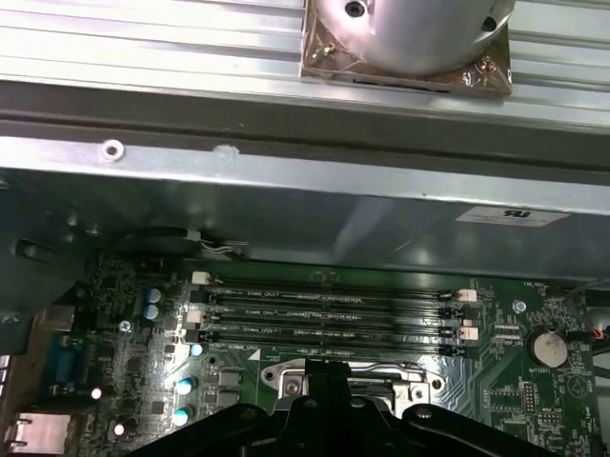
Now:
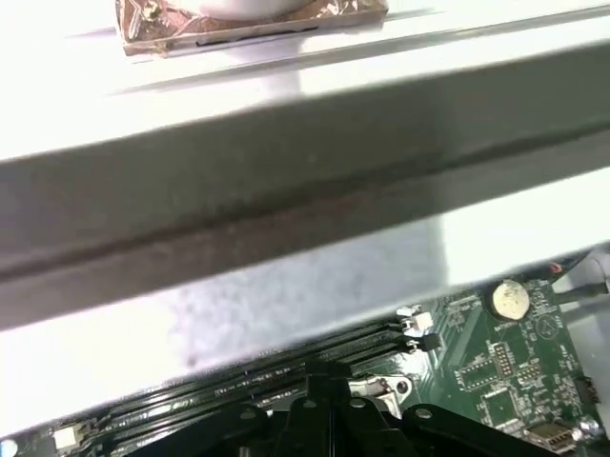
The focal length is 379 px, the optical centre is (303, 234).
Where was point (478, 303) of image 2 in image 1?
[520, 343]
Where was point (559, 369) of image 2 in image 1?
[578, 426]
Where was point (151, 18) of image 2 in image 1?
[327, 54]
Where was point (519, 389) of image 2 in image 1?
[537, 428]
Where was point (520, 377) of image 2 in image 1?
[541, 418]
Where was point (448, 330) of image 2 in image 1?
[488, 355]
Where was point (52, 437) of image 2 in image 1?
[176, 318]
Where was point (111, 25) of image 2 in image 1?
[299, 52]
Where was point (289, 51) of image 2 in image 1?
[419, 104]
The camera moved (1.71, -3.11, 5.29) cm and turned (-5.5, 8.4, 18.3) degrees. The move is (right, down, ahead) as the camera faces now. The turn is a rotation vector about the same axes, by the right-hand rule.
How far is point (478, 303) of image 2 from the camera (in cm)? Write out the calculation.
Same point in image 1: (520, 343)
Lens distortion: small
Without the rotation = (520, 343) rotated by (5.5, -8.4, -18.3) degrees = (465, 240)
Shift in y = 240 - 303 = -63 px
Pixels from centre = 240 - 234 = 6 px
Depth = (focal length * move down - pixels from centre * move ahead) / shift = (379 * (-3.11) - 6 * 5.29) / (-63) = (-1178.69 - 31.74) / (-63) = -1210.43 / (-63) = 19.2 cm
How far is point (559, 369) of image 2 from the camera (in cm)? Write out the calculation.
Same point in image 1: (578, 426)
Lens distortion: small
Without the rotation = (578, 426) rotated by (5.5, -8.4, -18.3) degrees = (529, 293)
Shift in y = 293 - 369 = -76 px
Pixels from centre = 293 - 234 = 59 px
Depth = (focal length * move down - pixels from centre * move ahead) / shift = (379 * (-3.11) - 59 * 5.29) / (-76) = (-1178.69 - 312.11) / (-76) = -1490.8 / (-76) = 19.6 cm
